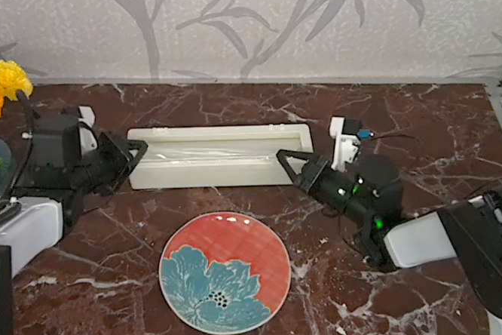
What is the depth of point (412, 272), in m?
0.952
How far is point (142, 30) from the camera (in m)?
1.168
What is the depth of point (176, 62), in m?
1.234
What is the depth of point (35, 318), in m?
0.899
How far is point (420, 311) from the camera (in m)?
0.905
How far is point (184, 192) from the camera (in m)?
1.054
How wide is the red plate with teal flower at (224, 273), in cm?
21.7
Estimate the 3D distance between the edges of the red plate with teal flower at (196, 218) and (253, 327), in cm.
20.8
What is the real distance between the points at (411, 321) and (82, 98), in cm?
78.6
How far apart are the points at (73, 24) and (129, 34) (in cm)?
11.5
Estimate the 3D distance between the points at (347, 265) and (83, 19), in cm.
70.9
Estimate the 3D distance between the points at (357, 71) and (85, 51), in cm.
60.9
